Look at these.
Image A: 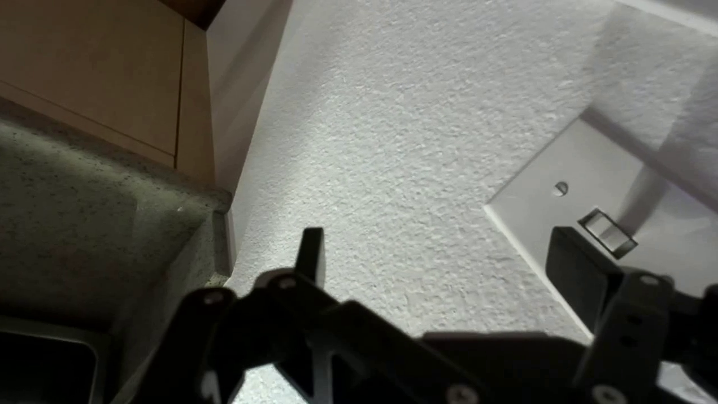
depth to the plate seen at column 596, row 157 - 0.196 metres
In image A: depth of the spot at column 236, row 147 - 0.584 metres
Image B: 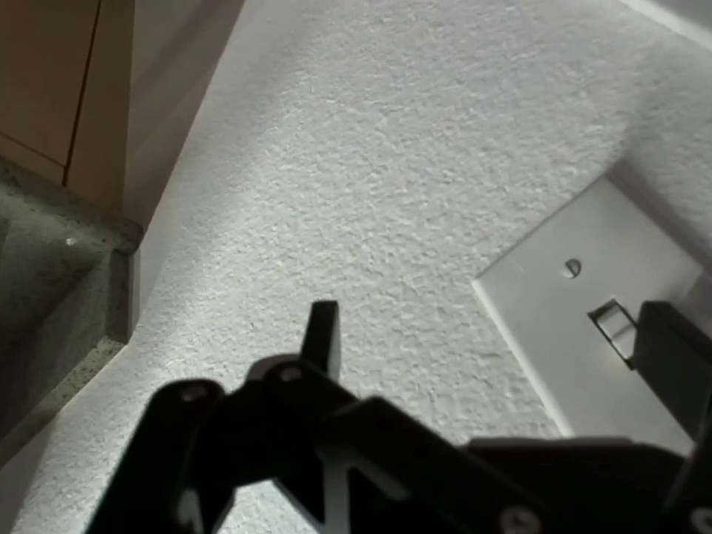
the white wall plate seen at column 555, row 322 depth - 0.189 metres
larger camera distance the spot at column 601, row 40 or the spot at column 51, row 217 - The spot at column 51, row 217
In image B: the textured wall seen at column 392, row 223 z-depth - 0.278 metres
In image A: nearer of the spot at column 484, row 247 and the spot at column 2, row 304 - The spot at column 484, row 247
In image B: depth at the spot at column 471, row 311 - 0.221 metres
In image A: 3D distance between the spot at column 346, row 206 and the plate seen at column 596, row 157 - 0.186 metres
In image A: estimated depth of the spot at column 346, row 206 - 0.333 metres
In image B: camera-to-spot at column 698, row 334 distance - 0.131 metres
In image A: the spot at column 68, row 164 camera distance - 0.418 metres
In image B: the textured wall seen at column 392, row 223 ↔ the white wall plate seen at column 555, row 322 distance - 0.111 metres
